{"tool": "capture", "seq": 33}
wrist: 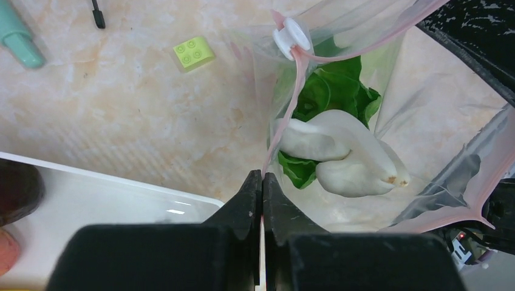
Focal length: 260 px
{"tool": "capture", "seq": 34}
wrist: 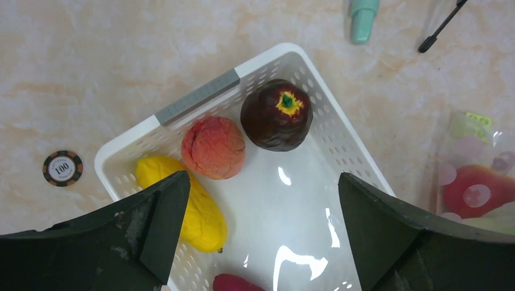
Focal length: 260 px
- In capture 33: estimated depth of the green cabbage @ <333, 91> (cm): 23
